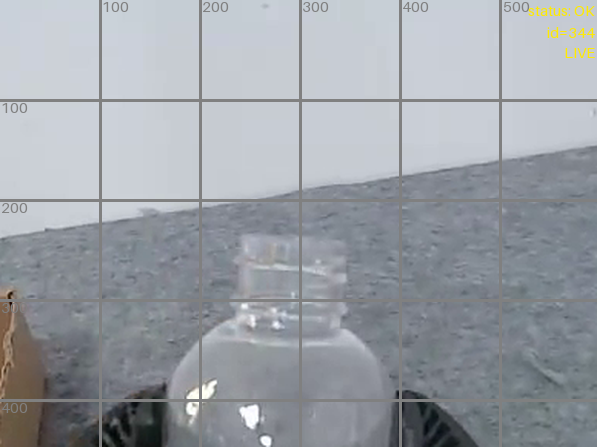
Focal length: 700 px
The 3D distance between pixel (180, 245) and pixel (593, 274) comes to 22.1cm.
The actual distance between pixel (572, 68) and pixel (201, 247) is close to 26.9cm.
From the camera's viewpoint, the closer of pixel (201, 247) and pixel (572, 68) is pixel (201, 247).
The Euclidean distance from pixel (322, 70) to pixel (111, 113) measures 13.8cm.
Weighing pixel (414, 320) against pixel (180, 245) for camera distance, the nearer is pixel (414, 320).
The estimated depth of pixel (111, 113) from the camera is 45.3cm.
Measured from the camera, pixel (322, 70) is 44.8cm away.
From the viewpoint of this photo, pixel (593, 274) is 33.5cm away.
